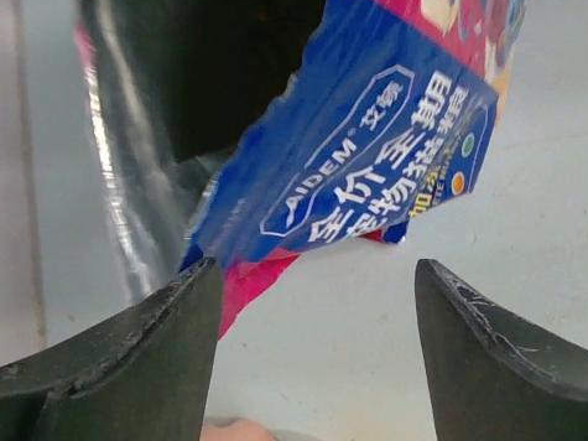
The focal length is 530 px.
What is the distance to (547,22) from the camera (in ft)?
1.225

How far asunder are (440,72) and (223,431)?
39.7cm

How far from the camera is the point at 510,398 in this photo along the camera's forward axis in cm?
7.4

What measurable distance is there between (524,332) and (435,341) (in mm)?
32

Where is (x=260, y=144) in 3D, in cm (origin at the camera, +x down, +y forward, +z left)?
(-2.0, 14.2, 0.9)

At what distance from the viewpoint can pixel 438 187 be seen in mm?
258

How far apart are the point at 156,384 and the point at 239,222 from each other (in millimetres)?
69

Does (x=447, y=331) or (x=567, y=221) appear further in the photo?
(x=567, y=221)

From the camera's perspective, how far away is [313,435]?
465 millimetres

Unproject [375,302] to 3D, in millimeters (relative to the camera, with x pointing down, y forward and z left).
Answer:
(67, 437, -68)

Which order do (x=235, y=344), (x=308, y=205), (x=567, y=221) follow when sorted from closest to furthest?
(x=308, y=205), (x=567, y=221), (x=235, y=344)

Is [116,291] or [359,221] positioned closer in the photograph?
[359,221]

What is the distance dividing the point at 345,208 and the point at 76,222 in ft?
1.452

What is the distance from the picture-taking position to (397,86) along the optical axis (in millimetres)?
164

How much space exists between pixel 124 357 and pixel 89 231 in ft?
1.692

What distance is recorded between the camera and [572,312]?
1.231 feet

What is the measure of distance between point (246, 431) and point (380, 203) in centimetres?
33.0

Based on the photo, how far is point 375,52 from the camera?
0.477 ft

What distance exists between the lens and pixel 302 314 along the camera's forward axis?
1.526ft

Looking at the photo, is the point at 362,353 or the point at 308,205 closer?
the point at 308,205

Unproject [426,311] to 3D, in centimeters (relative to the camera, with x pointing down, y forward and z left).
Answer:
(2.2, 13.1, -3.3)

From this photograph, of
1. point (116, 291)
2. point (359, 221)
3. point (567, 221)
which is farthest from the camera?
point (116, 291)

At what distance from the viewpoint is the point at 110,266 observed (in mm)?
554
